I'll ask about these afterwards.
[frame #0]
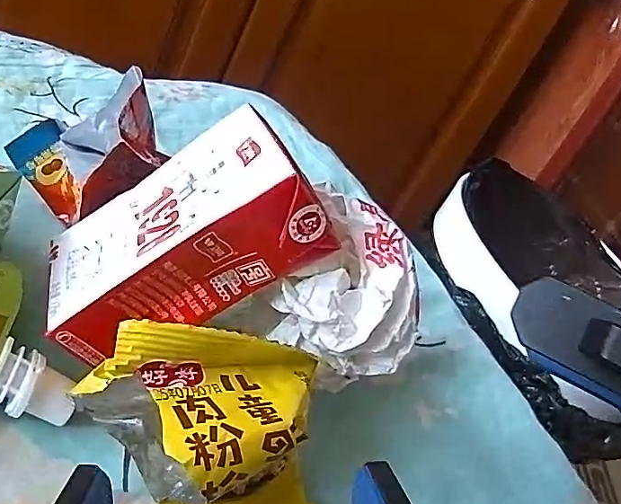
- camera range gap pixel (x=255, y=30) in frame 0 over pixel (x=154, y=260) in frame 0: 0.639 meters
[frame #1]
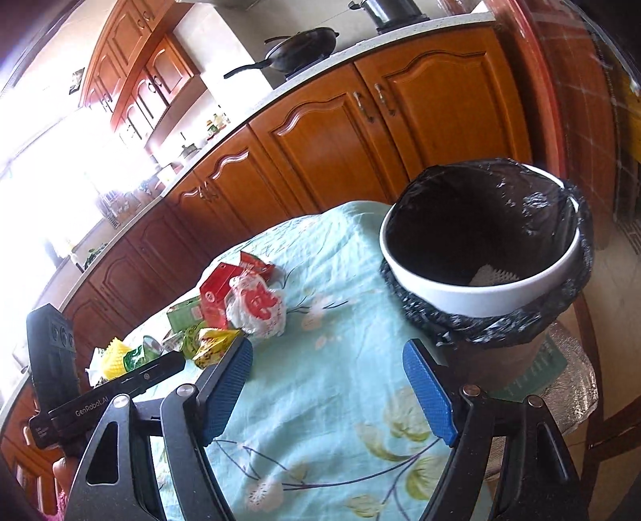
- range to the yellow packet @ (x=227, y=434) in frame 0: 0.120 meters
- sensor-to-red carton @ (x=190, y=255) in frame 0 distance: 0.143 meters
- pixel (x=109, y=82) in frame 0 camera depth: 0.316 meters
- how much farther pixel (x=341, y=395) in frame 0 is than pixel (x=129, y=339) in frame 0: 0.076 meters
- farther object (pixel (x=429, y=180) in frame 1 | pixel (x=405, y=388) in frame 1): pixel (x=429, y=180) in frame 1
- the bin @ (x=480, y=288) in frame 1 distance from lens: 0.131 meters
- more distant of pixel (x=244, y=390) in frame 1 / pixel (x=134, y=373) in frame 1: pixel (x=244, y=390) in frame 1
